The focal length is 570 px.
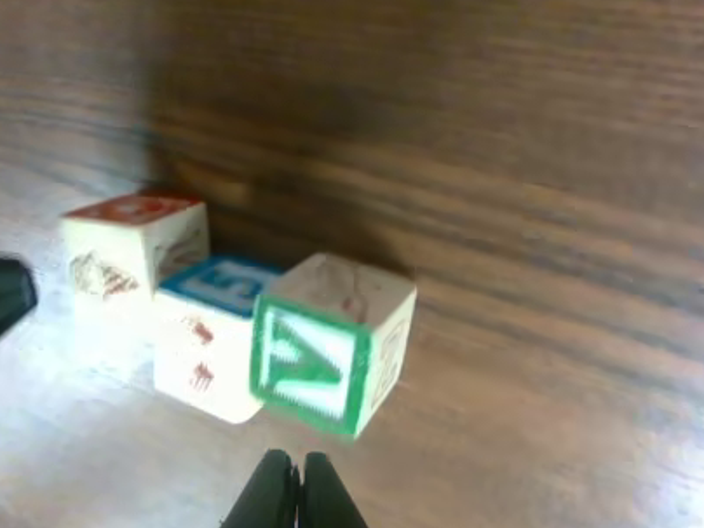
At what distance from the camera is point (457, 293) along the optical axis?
141mm

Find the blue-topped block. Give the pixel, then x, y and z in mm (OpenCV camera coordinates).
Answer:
(206, 337), at (-36, 18, 138)

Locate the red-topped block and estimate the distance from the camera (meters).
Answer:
[133, 246], 0.139 meters

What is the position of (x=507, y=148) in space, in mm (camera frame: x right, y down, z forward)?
(33, -25, 127)

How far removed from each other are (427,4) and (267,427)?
0.131 meters

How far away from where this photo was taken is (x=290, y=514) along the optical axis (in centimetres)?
7.7

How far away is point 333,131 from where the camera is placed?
0.462 feet

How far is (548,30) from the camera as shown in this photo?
117 millimetres

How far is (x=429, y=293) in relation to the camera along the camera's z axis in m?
0.144

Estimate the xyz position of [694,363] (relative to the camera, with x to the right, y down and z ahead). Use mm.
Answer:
(71, 21, 126)

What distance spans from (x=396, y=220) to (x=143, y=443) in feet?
0.461

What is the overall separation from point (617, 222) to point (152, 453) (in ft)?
0.588

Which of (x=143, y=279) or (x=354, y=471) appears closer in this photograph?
(x=143, y=279)

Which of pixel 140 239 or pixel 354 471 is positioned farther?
pixel 354 471

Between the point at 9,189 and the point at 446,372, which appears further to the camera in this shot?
the point at 9,189

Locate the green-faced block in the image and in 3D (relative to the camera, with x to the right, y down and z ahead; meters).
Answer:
(333, 347), at (-0.004, 0.018, 0.124)

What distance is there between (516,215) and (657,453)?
0.208ft

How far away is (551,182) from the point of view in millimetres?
125

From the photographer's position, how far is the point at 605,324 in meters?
0.130

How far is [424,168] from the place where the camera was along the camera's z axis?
0.135 metres
